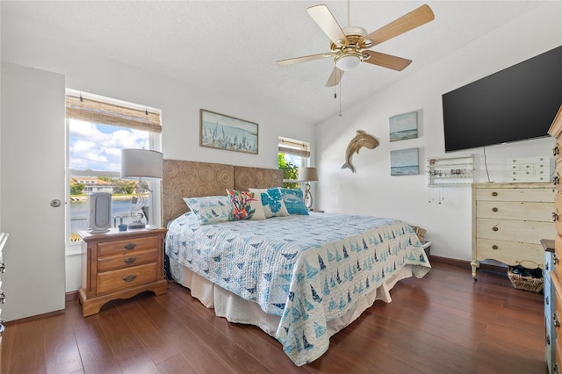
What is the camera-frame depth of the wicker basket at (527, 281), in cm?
246.3
